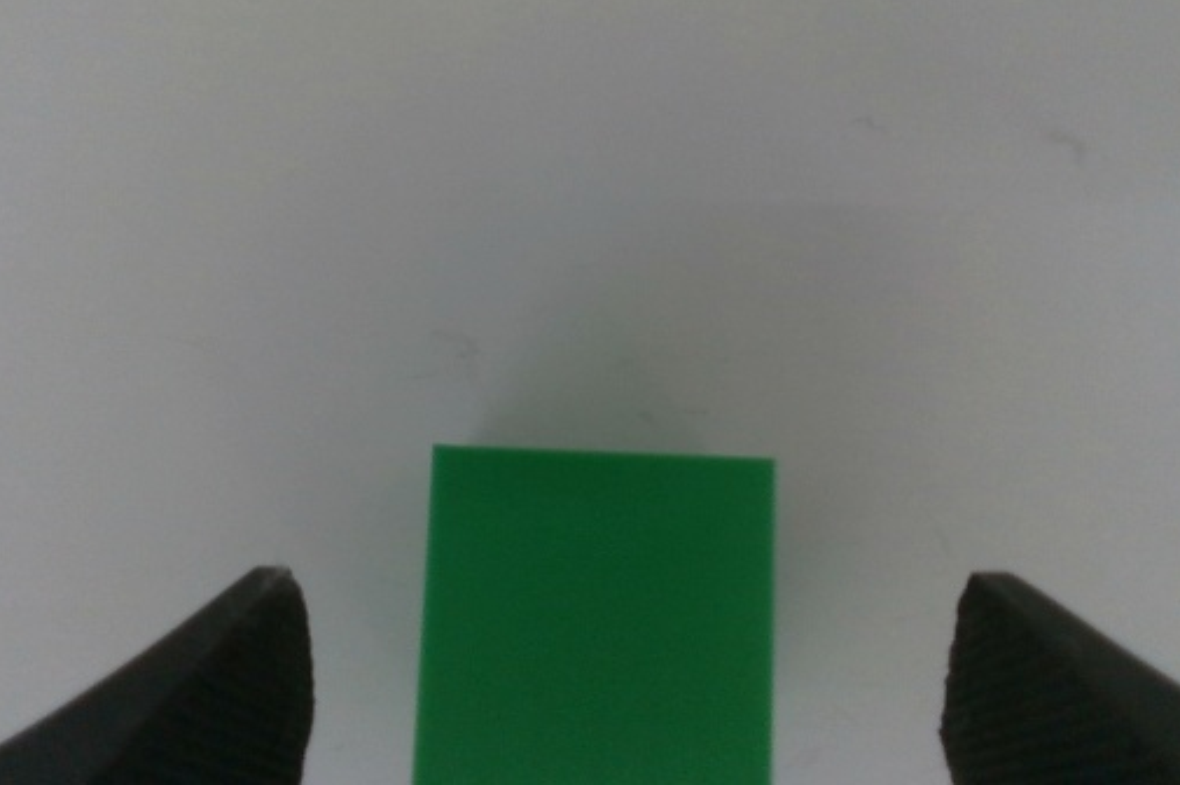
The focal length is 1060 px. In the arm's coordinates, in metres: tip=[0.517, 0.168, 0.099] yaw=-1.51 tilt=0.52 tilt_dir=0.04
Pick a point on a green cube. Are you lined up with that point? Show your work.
Green cube: at (599, 587)
Where the gripper would land: (622, 627)
Error right in the image: about -0.003 m
Error up in the image: about 0.005 m
Image right, in the arm's axes = (cos(yaw), sin(yaw)) = (cos(-1.51), sin(-1.51)) = (0.061, -0.998)
Image up, in the arm's axes = (-sin(yaw), cos(yaw)) = (0.998, 0.061)
Move = error right * image right + error up * image up = -0.003 * (0.061, -0.998) + 0.005 * (0.998, 0.061) = (0.005, 0.003) m
Goal = tip + move = (0.517, 0.168) + (0.005, 0.003) = (0.522, 0.171) m
Length of the move = sqrt(0.005^2 + 0.003^2) = 0.006 m
Lined up (within 0.02 m)? 0.006 < 0.02, so yes
